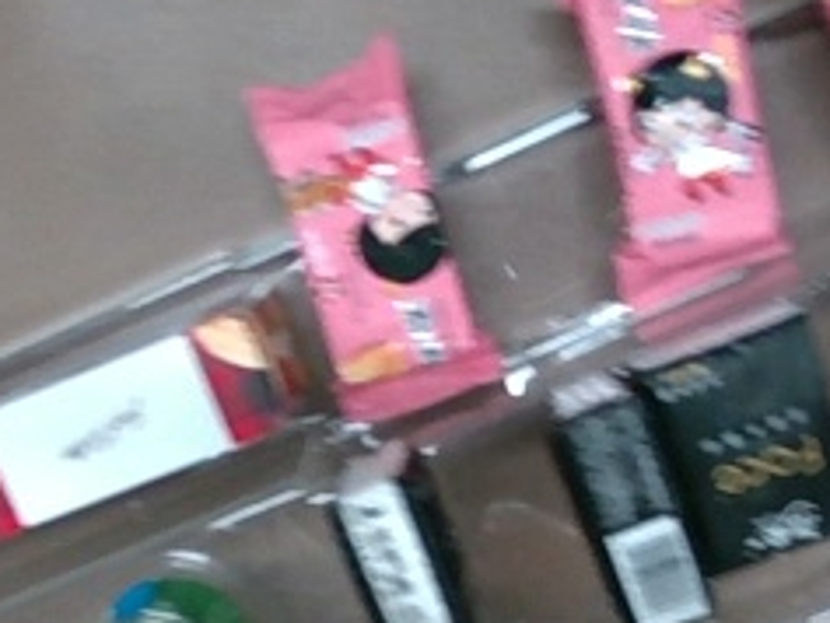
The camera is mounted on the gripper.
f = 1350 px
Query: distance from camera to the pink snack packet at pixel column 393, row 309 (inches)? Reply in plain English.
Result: Roughly 18.3 inches.
